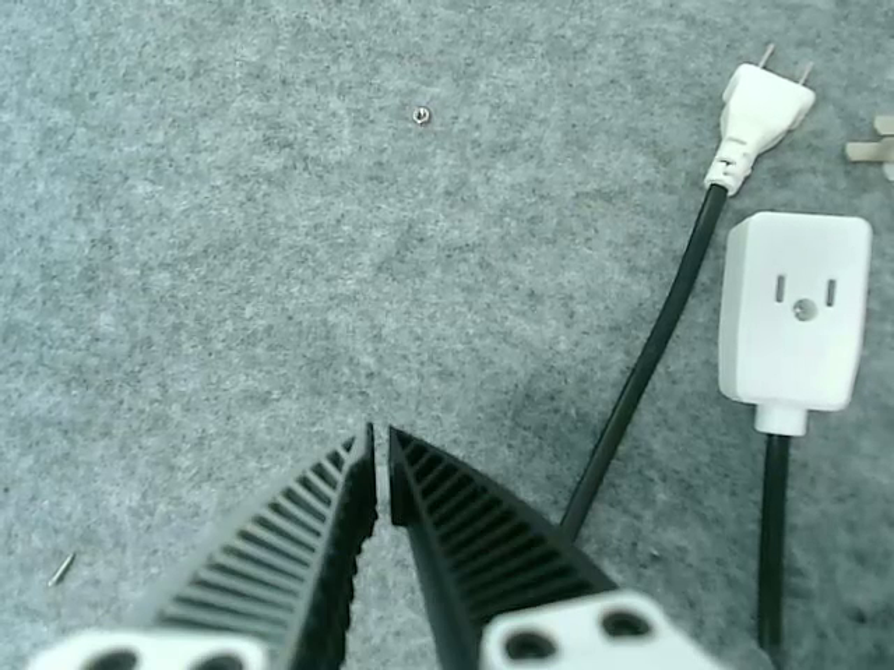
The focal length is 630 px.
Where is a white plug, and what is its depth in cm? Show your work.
Location: (796, 275)
Endpoints: (781, 434), (802, 213)
Size in pixels = sqrt((802 - 781)**2 + (434 - 213)**2) = 222 px
Actual size ~ 5.6 cm
Depth = focal length * actual size / size in pixels = 630 * 5.6 / 222 = 15.9 cm
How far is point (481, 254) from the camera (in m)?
0.19
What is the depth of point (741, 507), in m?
0.17
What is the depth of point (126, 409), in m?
0.19
